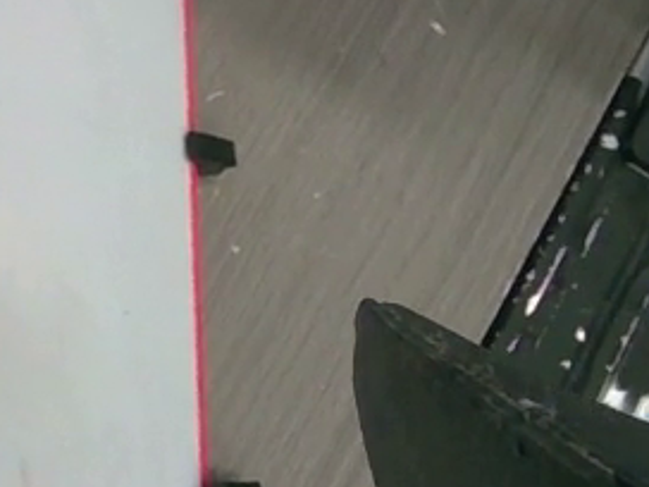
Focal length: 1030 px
How far from the camera would you say the point at (227, 101) is?

Roughly 51.9 cm.

Check whether the distance from the camera to the point at (106, 461) is below 50 cm.

Yep.

Ranking the point at (206, 142) and the point at (554, 146) by distance from the camera, which comes out farther?

The point at (554, 146) is more distant.

Give me the direct distance from the point at (554, 146) to the point at (227, 101).

It's about 17.3 cm.

Let me know the depth of the point at (518, 177).

Its depth is about 56.5 cm.

Find the distance between the point at (633, 359) and the camera.

57.0 cm, roughly.

From this vantage point, how far off is the point at (318, 48)?

53.7 cm.

